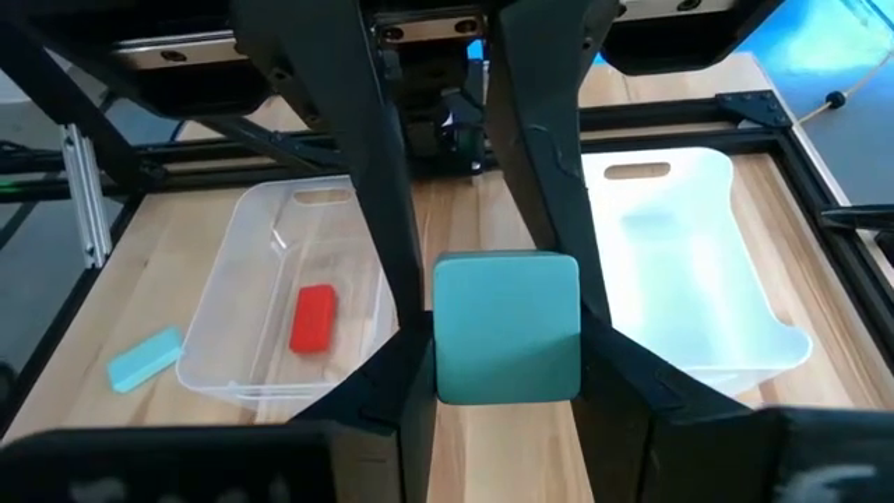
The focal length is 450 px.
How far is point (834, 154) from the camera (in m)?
1.687
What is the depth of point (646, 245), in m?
0.428
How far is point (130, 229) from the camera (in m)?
0.521
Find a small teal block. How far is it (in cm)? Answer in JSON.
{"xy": [507, 292], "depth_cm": 9.3}
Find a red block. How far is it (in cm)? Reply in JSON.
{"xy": [314, 309], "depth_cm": 41.1}
